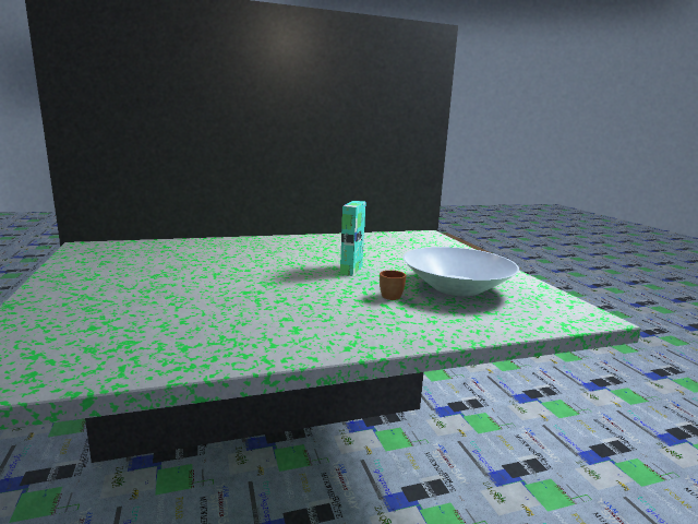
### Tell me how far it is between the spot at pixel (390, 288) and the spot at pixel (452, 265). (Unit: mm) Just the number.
222

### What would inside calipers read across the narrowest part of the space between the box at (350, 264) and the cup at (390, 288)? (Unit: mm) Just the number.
109

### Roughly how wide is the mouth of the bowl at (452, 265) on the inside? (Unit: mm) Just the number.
222

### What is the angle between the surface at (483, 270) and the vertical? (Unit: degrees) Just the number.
51

